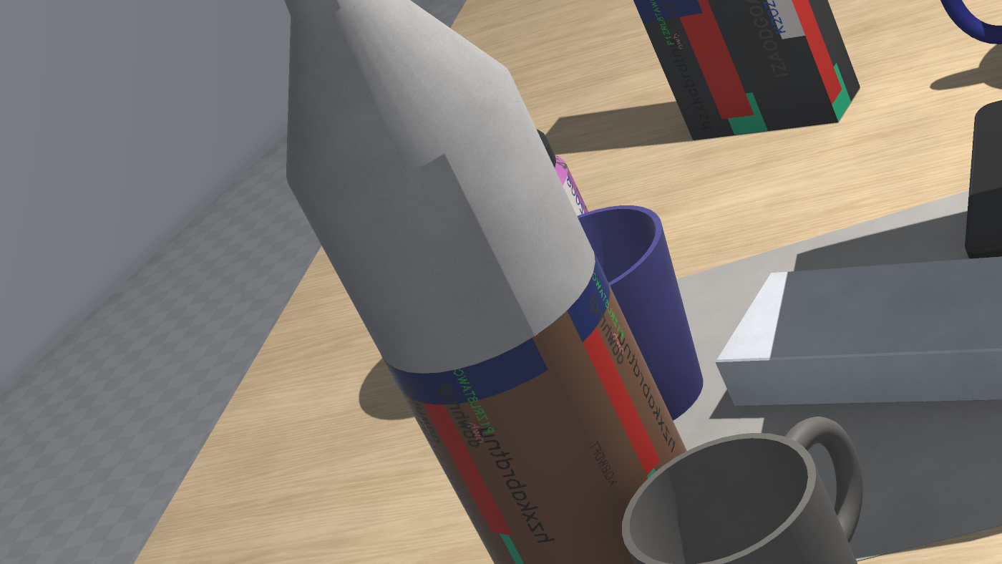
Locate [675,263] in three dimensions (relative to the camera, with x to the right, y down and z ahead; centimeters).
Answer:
(9.2, -1.0, 101.3)

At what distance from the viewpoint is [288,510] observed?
0.97 metres

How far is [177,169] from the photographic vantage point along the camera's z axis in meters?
3.55

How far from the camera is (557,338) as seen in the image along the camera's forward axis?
0.69 meters

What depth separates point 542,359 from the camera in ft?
2.25

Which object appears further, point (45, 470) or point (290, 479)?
point (45, 470)

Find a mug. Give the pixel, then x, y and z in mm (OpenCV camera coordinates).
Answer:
(749, 502), at (94, 83, 728)

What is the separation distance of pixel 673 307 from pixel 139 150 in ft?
8.94

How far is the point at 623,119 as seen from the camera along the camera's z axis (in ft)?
3.91

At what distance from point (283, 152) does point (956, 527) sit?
300.5 centimetres

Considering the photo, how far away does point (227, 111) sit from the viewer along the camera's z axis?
3.64 m

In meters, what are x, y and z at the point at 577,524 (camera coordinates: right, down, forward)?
(0.028, 0.090, 0.717)

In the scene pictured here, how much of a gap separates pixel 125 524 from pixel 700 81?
70.70 inches

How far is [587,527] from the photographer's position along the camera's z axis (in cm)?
71.8

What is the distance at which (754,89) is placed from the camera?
1.08 metres

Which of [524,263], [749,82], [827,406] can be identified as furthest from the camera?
[749,82]

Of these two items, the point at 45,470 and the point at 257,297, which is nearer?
the point at 45,470

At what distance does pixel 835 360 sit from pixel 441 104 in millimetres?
261
